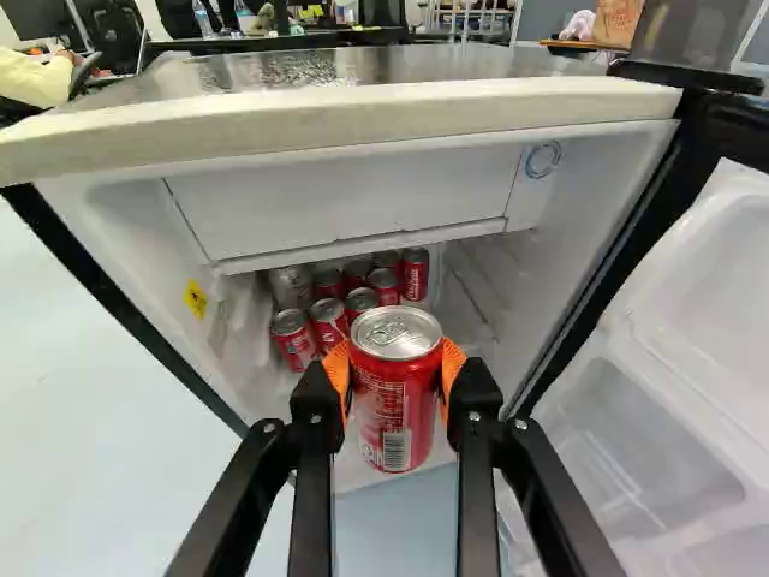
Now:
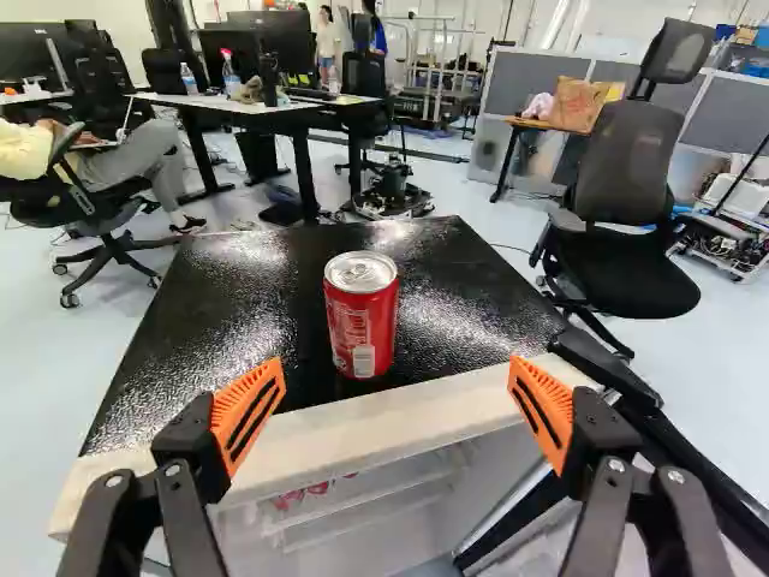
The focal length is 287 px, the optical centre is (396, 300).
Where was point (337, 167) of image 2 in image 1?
hidden
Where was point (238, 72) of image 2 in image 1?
[249, 7]
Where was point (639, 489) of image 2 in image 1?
on the gripper
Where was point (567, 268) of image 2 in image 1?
hidden
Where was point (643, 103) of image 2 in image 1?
out of view
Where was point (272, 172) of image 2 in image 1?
hidden
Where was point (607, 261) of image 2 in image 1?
hidden
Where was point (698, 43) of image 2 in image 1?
out of view
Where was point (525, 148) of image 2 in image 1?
hidden
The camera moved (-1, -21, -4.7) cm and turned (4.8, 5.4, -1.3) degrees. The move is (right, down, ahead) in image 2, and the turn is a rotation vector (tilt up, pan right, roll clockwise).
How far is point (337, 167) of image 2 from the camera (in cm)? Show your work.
Match in image 1: hidden, so can't triangulate
Estimated depth ≈ 340.4 cm
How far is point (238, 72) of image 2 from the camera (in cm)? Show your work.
Match in image 1: (249, 7)
Lens distortion: too large to triangulate
Estimated depth ≈ 172.6 cm
